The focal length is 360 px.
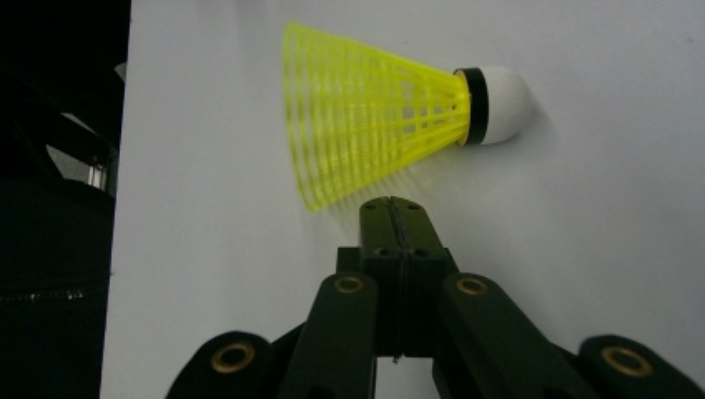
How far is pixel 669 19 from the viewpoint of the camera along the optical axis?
0.131 meters

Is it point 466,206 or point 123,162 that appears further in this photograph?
point 123,162

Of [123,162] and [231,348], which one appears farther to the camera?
[123,162]

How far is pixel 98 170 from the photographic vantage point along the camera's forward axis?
1.246 metres

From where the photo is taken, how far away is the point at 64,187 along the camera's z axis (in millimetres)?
281

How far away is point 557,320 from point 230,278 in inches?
4.77

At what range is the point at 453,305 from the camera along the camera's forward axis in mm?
64

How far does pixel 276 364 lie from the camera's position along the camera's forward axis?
5.5cm

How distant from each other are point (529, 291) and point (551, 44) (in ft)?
0.326

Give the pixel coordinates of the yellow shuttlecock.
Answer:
(391,113)

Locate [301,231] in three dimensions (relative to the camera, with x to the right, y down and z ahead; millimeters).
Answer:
(-21, 13, 149)

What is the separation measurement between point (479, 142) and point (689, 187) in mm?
62

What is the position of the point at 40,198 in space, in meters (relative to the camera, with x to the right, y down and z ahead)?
(-0.227, 0.000, 0.261)

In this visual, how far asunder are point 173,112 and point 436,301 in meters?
0.199

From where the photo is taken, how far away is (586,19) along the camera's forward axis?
14.3 cm

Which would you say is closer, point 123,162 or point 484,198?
point 484,198

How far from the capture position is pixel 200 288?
156mm

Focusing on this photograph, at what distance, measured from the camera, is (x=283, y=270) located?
14.5 cm
